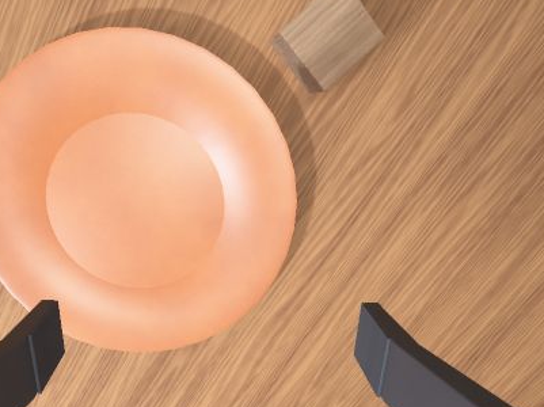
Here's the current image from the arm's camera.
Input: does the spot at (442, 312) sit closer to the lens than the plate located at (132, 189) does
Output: No
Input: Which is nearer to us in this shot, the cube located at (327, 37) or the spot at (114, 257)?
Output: cube located at (327, 37)
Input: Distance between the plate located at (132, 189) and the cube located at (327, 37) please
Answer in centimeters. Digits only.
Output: 12.9
